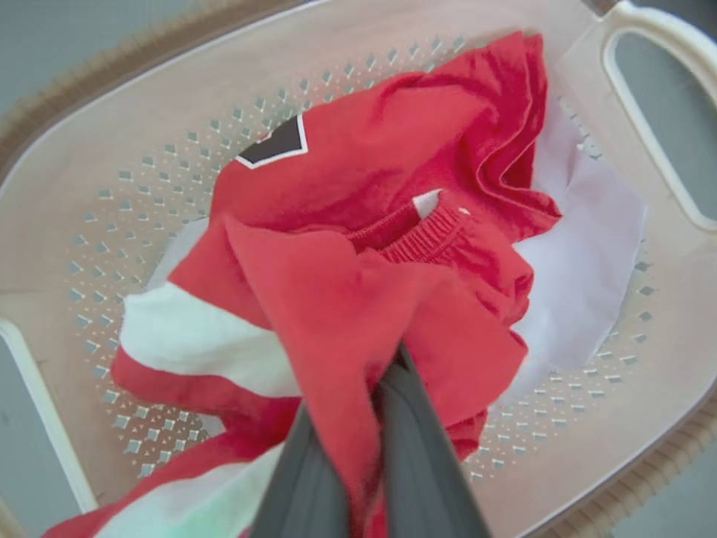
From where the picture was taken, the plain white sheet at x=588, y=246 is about 8.4 in away.
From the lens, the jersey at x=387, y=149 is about 7.4 in away.
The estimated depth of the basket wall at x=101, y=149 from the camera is 6.1 in.
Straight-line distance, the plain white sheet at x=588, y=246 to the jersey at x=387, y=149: 5.2 in.
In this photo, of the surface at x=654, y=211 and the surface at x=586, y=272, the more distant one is the surface at x=586, y=272.
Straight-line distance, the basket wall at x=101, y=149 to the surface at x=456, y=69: 7.0 in.
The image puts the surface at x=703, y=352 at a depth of 6.0 in.
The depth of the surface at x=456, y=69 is 7.8 in.
